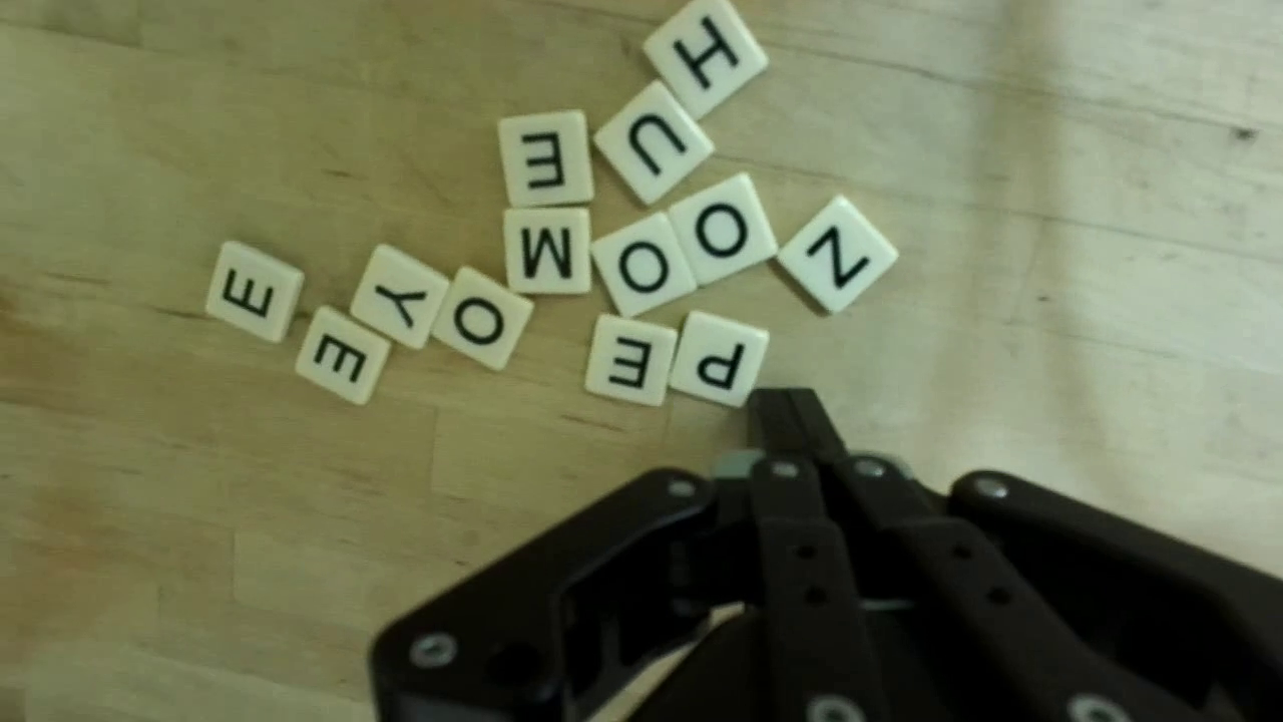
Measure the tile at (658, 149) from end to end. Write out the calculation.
True size ≈ 1.9 cm
Opposite edges: (623, 107), (682, 177)
Size in the image = √((682 − 623)² + (177 − 107)²) = 92 px
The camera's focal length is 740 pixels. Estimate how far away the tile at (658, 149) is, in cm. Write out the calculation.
Depth = focal length × true size ÷ size in the image = 740 × 1.9 ÷ 92 = 15.3 cm
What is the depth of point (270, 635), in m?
0.204
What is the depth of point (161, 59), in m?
0.164
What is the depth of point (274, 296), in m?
0.172
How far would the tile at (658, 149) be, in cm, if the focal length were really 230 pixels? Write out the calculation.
Depth = focal length × true size ÷ size in the image = 230 × 1.9 ÷ 92 = 4.8 cm
